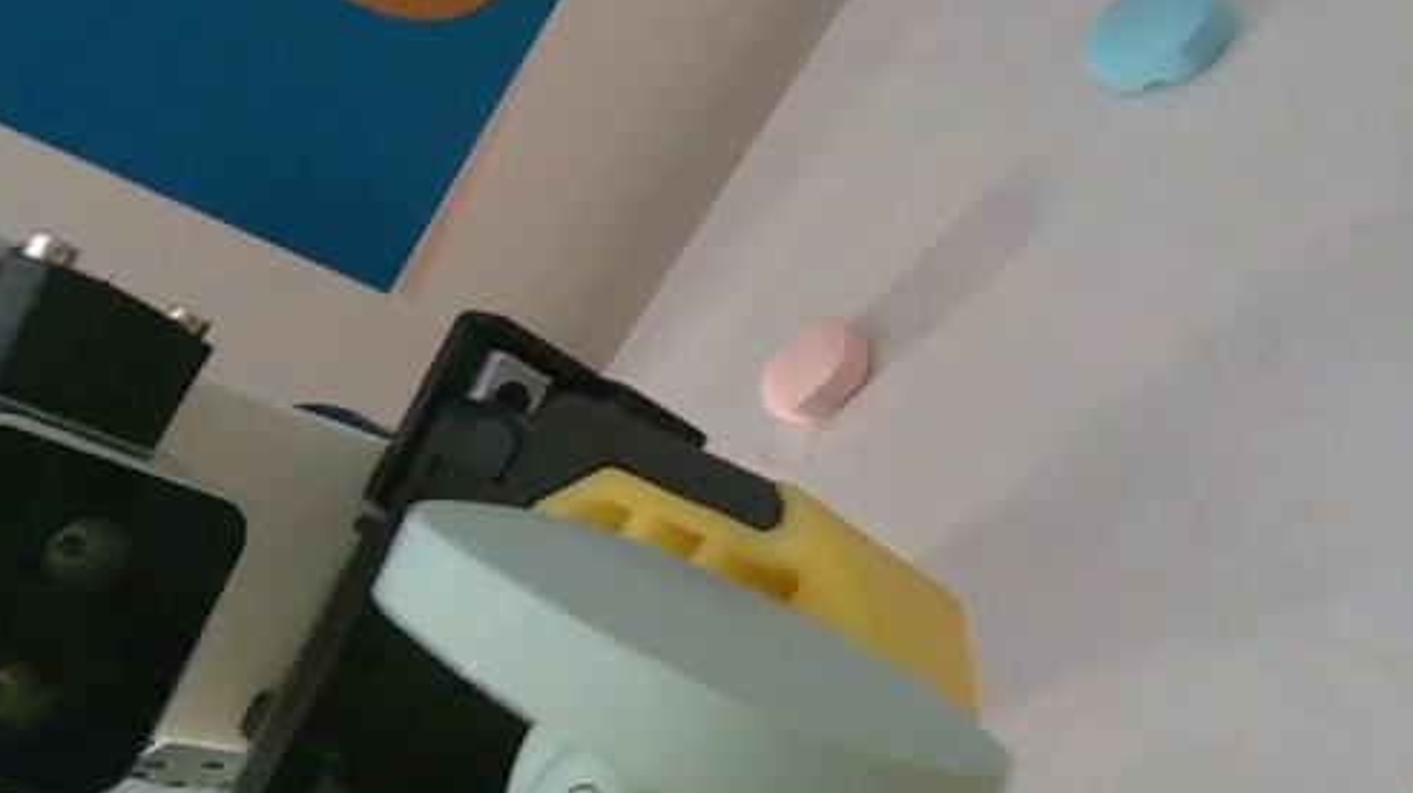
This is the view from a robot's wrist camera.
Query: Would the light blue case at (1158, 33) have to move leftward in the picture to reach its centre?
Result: Yes.
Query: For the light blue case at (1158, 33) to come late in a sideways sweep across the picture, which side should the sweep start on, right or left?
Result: Left.
